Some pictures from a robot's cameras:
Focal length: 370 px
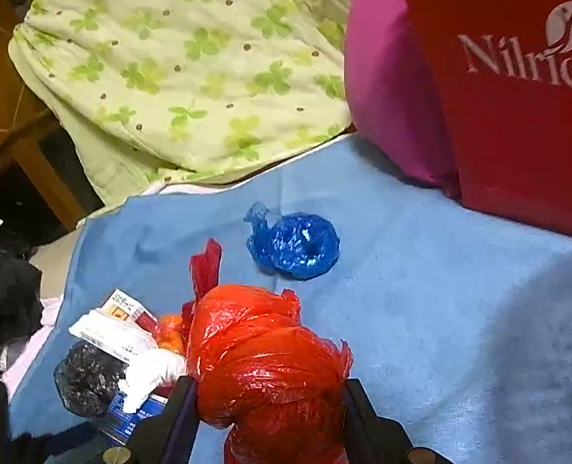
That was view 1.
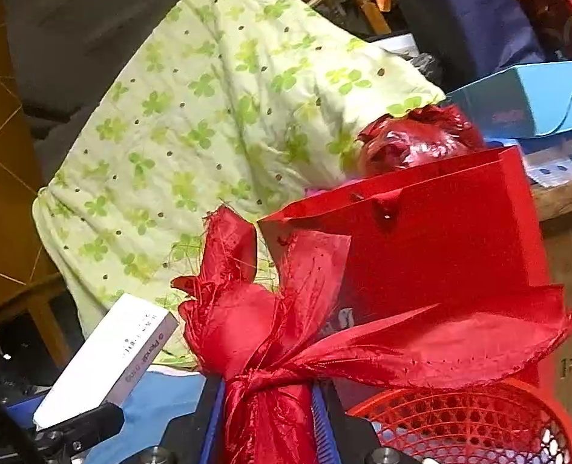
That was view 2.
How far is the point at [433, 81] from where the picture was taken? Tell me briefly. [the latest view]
Maybe 664 millimetres.

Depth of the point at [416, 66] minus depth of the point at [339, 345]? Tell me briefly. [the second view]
565 millimetres.

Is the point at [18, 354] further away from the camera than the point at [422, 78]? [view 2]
yes

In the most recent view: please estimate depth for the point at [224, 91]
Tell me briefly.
About 1226 millimetres.

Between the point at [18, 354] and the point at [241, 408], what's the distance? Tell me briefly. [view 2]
1504 millimetres or so.

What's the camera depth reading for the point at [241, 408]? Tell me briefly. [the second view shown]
I'd estimate 96 millimetres.

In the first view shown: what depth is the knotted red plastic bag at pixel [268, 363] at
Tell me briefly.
Somewhere near 102 millimetres.

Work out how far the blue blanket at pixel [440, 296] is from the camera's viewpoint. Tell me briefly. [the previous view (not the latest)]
Estimated at 290 millimetres.

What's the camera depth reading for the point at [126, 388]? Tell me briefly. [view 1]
The camera is 297 millimetres from the point at [126, 388].

